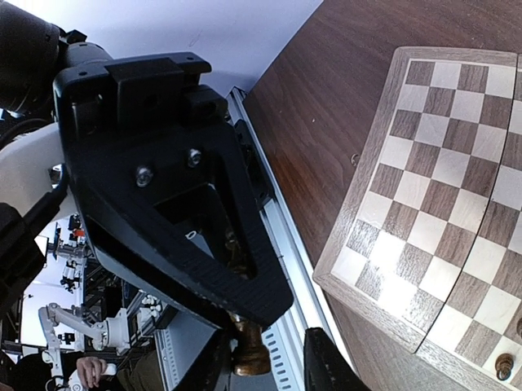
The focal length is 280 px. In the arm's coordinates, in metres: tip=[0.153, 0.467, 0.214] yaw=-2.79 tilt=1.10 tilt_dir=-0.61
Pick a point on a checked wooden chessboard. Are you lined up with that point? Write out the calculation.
Checked wooden chessboard: pixel (421, 256)
Where the gripper would land, going straight down: (269, 341)
Error right in the image ≈ 0.005 m
Error up in the image ≈ 0.045 m
Image right, in the arm's axes = (cos(yaw), sin(yaw)) = (cos(-2.79), sin(-2.79)) = (-0.939, -0.344)
Image up, in the arm's axes = (-sin(yaw), cos(yaw)) = (0.344, -0.939)
Move = error right × image right + error up × image up = 0.005 × (-0.939, -0.344) + 0.045 × (0.344, -0.939) = (0.011, -0.044) m
Target = tip + move = (0.153, 0.467) + (0.011, -0.044) = (0.164, 0.423) m
Distance to move = √(0.011² + (-0.044)²) = 0.045 m
Lined up (within 0.02 m)? 0.045 ≥ 0.02, so no
